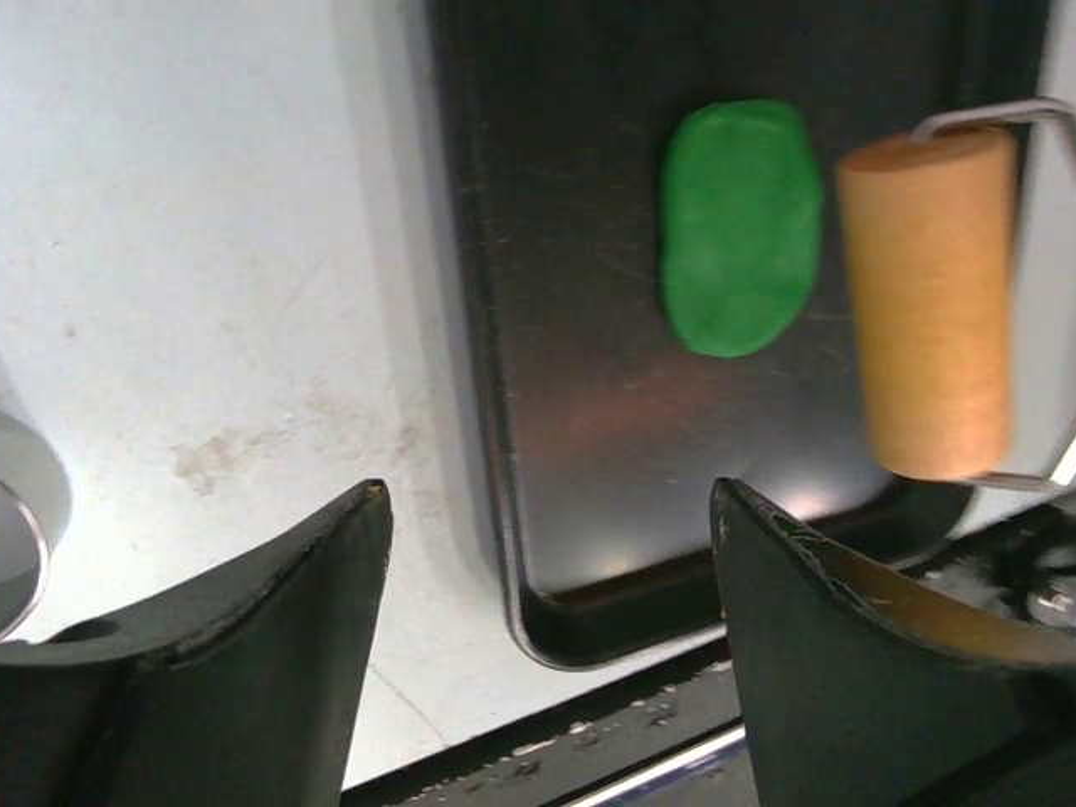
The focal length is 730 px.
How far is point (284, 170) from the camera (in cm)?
22.4
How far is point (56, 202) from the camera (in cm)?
20.7
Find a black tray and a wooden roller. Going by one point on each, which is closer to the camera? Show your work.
Black tray: at (622, 419), depth: about 29.7 cm
Wooden roller: at (925, 192), depth: about 17.9 cm
Comparison: 17.9 < 29.7
Closer to the camera: wooden roller
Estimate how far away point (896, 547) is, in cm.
35.7
